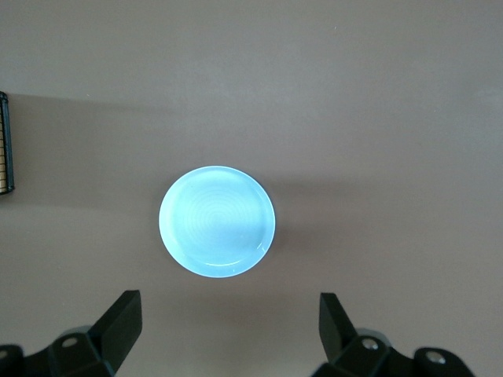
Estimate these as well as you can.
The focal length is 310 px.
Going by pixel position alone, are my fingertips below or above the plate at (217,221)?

Below.

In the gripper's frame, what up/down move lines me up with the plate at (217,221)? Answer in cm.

3.2 centimeters down.

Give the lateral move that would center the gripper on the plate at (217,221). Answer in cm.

4.5 centimeters to the left.

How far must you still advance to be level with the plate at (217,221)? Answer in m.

0.335 meters.

